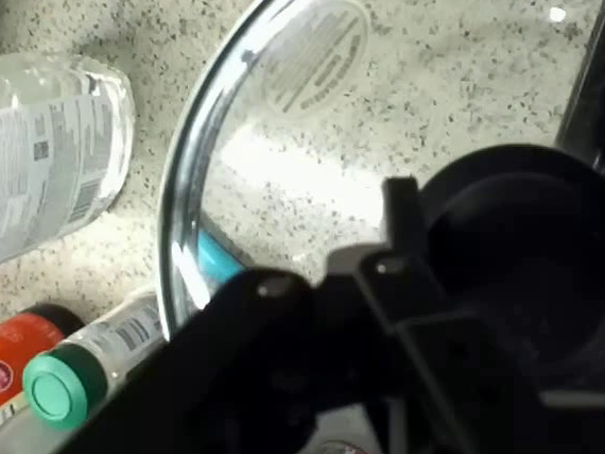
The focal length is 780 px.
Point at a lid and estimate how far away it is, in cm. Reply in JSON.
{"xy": [64, 374], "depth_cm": 38.8}
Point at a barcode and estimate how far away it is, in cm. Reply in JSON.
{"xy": [92, 185], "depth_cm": 45.8}
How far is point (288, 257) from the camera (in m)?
0.460
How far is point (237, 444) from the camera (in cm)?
10.0
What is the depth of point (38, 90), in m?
0.412
